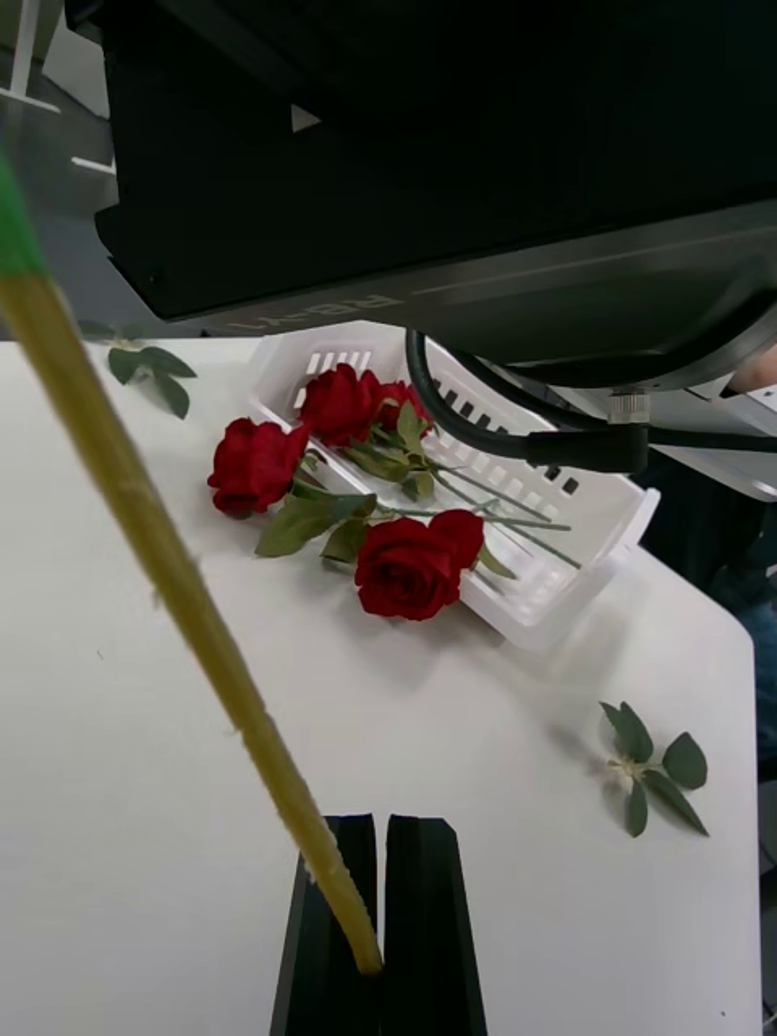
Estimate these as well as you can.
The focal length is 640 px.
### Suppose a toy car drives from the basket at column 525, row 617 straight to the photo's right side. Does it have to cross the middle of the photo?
no

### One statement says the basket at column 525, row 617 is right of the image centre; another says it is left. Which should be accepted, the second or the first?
the first

